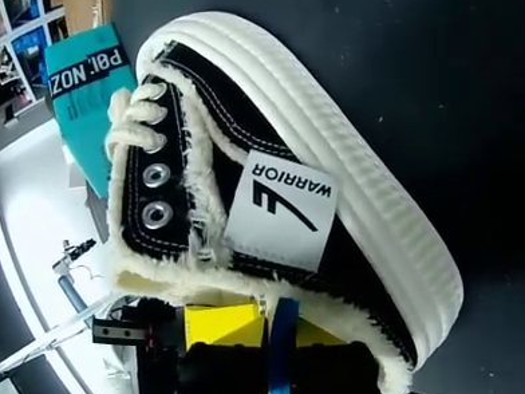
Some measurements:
1. would the white label at (x=284, y=207) be more than 2 centimeters across
Return a boolean.
true
2. Quick one: depth of the white label at (x=284, y=207) in centimeters?
roughly 9.8 centimeters
3. Calculate the distance from the shoe at (x=224, y=98) to the teal shoebox at (x=87, y=64). Measure in centimeters.
roughly 43.1 centimeters
